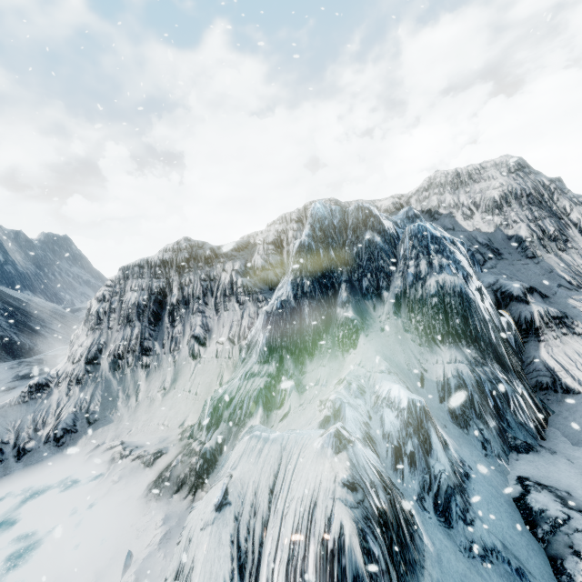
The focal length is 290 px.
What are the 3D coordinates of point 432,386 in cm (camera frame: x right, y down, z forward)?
(250, 168, 515)

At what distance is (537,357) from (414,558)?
4.85 meters

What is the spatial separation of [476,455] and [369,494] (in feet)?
7.11

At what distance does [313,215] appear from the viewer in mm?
9516

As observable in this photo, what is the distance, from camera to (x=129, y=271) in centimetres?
1115

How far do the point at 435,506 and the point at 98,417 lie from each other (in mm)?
8421

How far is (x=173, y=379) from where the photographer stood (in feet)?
29.0

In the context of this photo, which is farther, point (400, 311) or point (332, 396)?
point (400, 311)

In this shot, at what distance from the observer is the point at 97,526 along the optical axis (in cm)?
493

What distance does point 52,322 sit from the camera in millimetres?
28391

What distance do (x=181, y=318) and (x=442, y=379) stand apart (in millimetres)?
8250

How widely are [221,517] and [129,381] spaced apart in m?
6.97

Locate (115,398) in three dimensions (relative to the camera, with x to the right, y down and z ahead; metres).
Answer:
(-5.15, 3.15, 8.52)

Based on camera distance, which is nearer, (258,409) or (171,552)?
(171,552)

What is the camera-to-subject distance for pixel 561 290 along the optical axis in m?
6.97

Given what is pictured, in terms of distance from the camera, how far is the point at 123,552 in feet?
14.0

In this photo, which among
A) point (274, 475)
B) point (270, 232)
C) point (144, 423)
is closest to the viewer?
point (274, 475)

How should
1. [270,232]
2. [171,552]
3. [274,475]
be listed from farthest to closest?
[270,232], [171,552], [274,475]

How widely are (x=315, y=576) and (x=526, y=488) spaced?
2.90m

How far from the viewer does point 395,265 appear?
315 inches

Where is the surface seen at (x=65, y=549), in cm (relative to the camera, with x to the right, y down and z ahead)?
(-357, 410, 462)

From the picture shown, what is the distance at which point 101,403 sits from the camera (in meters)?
8.36
